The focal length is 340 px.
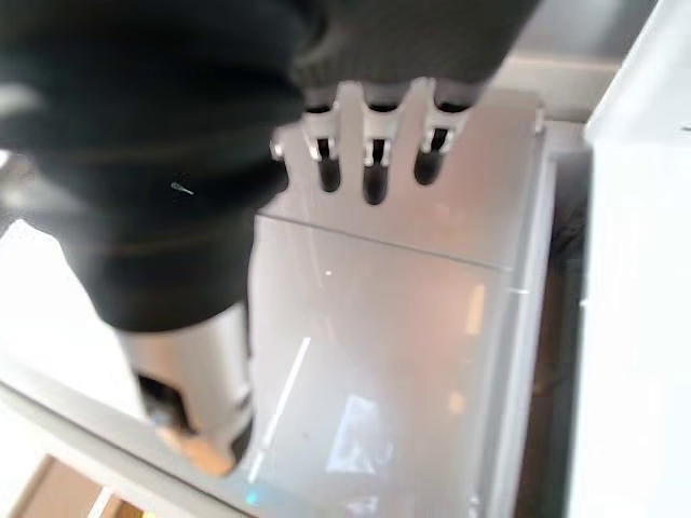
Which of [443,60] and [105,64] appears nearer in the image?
[105,64]

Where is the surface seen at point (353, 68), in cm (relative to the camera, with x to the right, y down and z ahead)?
(0.5, -4.4, 7.4)

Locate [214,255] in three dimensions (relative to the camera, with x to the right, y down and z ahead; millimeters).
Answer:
(-22, -4, 64)

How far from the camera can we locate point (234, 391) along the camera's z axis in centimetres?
8.3

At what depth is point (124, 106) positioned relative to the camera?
0.151ft

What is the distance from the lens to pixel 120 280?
6.1 centimetres

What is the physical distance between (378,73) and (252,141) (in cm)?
3.8

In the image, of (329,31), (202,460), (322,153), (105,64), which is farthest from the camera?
(322,153)

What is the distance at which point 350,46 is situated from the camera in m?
0.068

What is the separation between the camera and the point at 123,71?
1.74 inches

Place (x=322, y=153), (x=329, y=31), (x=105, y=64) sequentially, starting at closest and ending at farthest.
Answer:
(x=105, y=64)
(x=329, y=31)
(x=322, y=153)

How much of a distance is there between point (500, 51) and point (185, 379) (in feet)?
0.323

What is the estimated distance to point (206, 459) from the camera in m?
0.088

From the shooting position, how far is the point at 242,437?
9.2cm

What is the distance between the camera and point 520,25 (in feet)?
0.231

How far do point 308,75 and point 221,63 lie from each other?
0.096 feet

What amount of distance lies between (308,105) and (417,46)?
7.5 centimetres

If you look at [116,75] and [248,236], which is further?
[248,236]

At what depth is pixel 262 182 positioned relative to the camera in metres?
0.064

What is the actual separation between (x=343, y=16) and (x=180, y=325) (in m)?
0.066

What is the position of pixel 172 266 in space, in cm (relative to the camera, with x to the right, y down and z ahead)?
(-2.9, -0.2, 6.2)

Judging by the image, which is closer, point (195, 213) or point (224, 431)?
point (195, 213)

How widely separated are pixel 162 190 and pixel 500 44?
0.074 m
